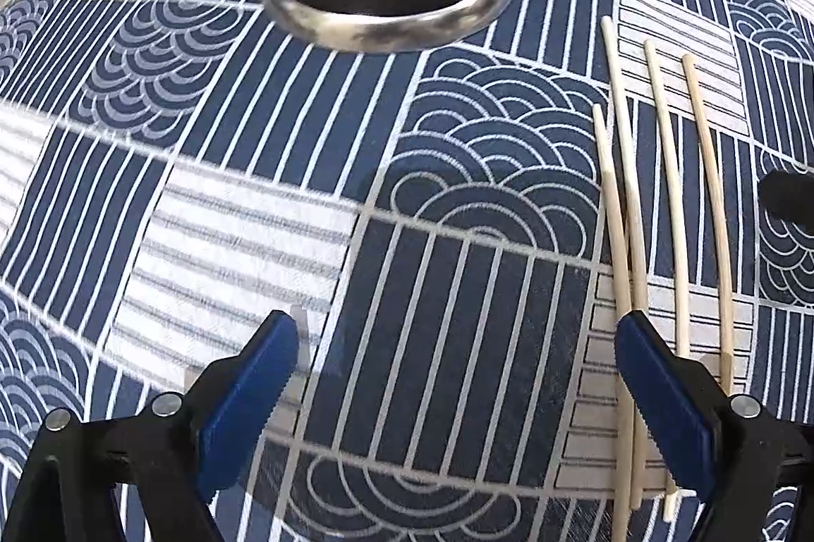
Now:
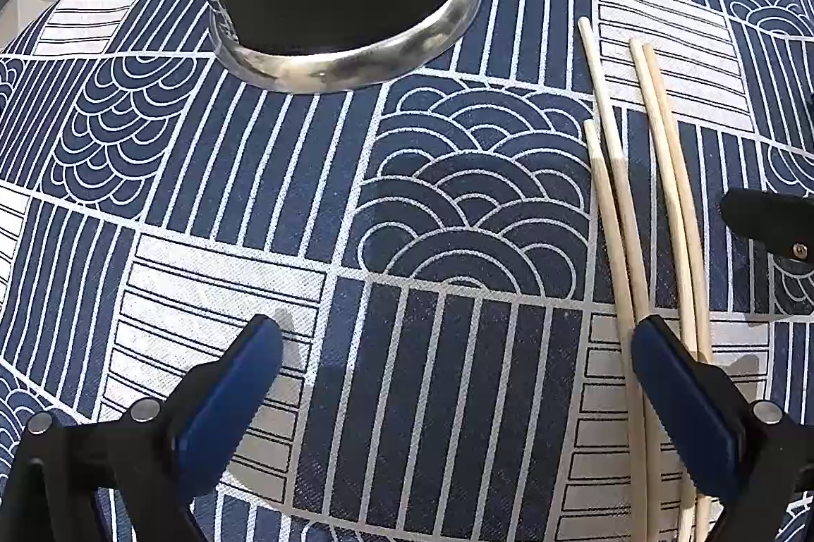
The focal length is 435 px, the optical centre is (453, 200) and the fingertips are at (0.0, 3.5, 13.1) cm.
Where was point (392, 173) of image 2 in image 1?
[427, 129]
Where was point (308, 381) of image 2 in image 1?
[333, 313]
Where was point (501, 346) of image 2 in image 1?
[517, 294]
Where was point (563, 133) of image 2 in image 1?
[582, 114]
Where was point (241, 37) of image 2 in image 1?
out of view
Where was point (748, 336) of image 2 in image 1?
[735, 314]
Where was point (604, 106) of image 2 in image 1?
[619, 95]
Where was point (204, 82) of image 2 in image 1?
[249, 31]
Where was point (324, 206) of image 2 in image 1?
[362, 152]
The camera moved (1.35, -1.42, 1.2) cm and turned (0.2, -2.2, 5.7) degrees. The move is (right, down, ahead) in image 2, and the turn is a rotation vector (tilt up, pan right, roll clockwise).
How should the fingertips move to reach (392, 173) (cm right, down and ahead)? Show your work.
Same point in image 1: (427, 129)
Lens distortion: small
Without the rotation = (427, 129) rotated by (-0.2, 2.2, -5.7) degrees = (437, 133)
Shift in x = 437 - 392 = 45 px
Pixels from centre = 437 - 453 = -16 px
Depth = (focal length * move right - pixels from centre * move ahead) / shift = (435 * 1.35 - (-16) * 1.2) / 45 = (587.25 - (-19.2)) / 45 = 606.45 / 45 = 13.5 cm
Right of the camera = (x - centre x) * depth / focal length = (392 - 453) * 13.5 / 435 = -1.9 cm
Down from the camera = (y - centre y) * depth / focal length = (173 - 200) * 13.5 / 435 = -0.8 cm
Offset = (right, down, depth) - fingertips = (-1.9, -0.8, 13.5) - (0.0, 3.5, 13.1) = (-1.9, -4.3, 0.4) cm
Between the fingers? no
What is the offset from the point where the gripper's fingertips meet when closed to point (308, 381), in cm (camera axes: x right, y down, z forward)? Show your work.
Same point in image 1: (333, 313)
Lens distortion: too large to triangulate
Depth by eye ~ 10.9 cm
Right of the camera ~ -4.0 cm
Down from the camera ~ 5.1 cm
Offset = (right, down, depth) - fingertips = (-4.0, 5.1, 10.9) - (0.0, 3.5, 13.1) = (-4.0, 1.6, -2.2) cm
Between the fingers? maybe
